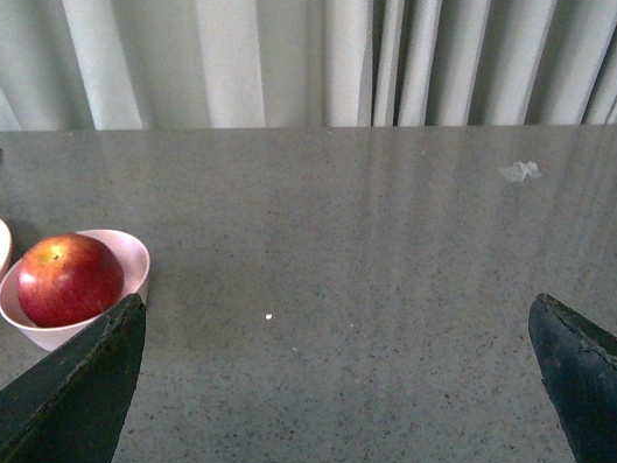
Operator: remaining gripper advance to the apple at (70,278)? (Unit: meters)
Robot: 0.196 meters ahead.
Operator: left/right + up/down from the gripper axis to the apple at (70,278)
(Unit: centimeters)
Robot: Go 18.1 centimeters to the left and 15.4 centimeters down.
